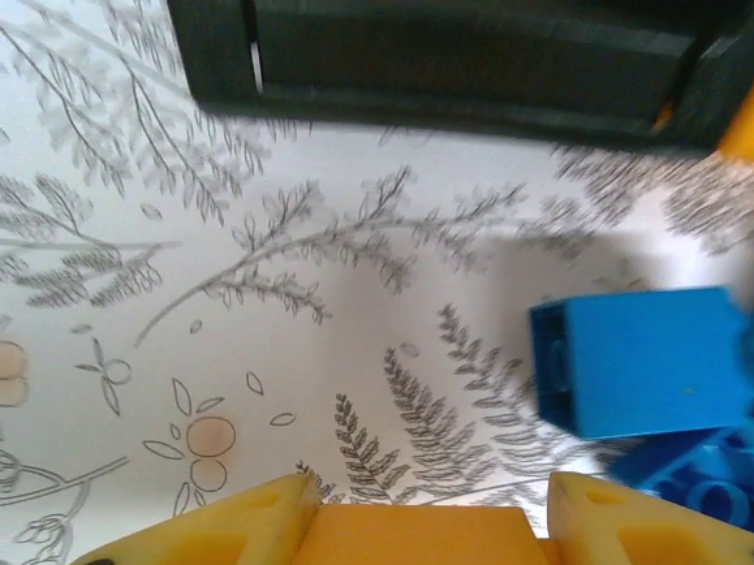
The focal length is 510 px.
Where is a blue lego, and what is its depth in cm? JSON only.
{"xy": [638, 362], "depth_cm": 11.1}
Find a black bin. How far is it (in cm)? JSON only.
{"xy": [456, 59], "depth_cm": 10.6}
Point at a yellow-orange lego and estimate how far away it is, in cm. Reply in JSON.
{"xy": [417, 560], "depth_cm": 7.3}
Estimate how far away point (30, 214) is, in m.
0.136
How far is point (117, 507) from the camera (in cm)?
13.3
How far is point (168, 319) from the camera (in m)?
0.136
